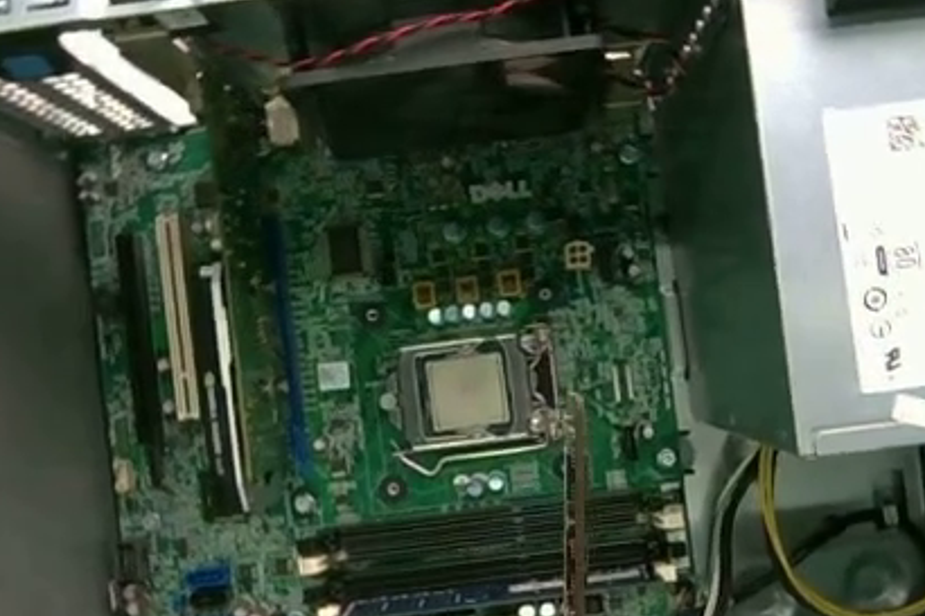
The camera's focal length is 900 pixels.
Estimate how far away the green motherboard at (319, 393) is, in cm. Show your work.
Actual size ~ 24.1 cm
Edges: (109, 415), (668, 357)
Size in the image = sqrt((668 - 109)**2 + (415 - 357)**2) = 562 px
Depth = focal length * actual size / size in the image = 900 * 24.1 / 562 = 38.6 cm
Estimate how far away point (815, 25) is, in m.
0.245
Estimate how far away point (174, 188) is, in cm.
38.4
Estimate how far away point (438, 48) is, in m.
0.243
